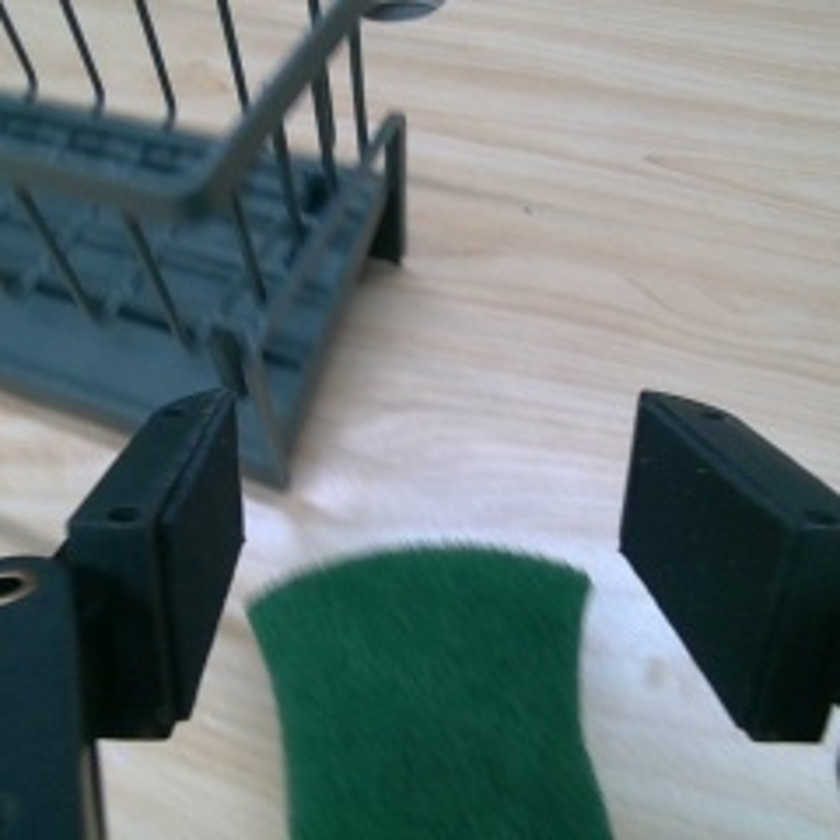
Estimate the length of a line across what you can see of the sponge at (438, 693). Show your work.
Physical size ≈ 6.2 cm
Edges: (274, 693), (579, 693)
Apparent size = 579 - 274 = 305 px
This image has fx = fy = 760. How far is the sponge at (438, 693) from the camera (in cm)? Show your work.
Distance = focal length × physical size / apparent size = 760 × 6.2 / 305 = 15.4 cm
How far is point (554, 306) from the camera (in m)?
0.24
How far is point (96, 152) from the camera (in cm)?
25.4
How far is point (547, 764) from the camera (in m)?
0.15
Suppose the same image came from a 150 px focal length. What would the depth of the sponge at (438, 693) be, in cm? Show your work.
Distance = focal length × physical size / apparent size = 150 × 6.2 / 305 = 3.0 cm
